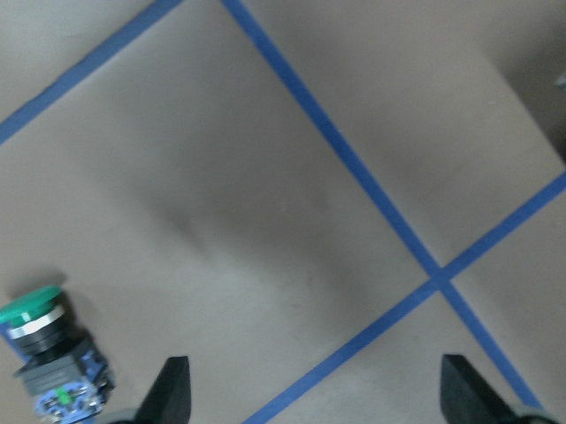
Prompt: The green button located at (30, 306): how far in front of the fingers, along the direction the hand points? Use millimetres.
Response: 64

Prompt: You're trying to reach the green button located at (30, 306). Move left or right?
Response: left

